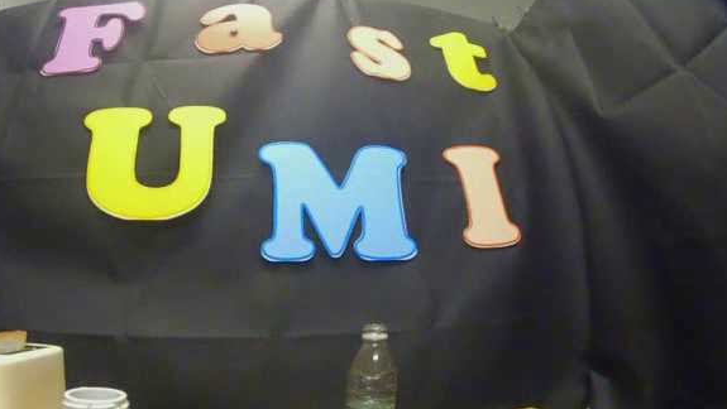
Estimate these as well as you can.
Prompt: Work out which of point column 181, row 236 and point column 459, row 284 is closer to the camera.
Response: Point column 181, row 236, it seems.

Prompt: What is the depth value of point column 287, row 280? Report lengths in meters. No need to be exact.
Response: About 0.78 m from the camera.

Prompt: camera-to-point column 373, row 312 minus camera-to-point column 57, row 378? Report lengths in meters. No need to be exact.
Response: Approximately 0.41 m.

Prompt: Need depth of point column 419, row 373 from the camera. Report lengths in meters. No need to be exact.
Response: Roughly 0.80 m from the viewpoint.

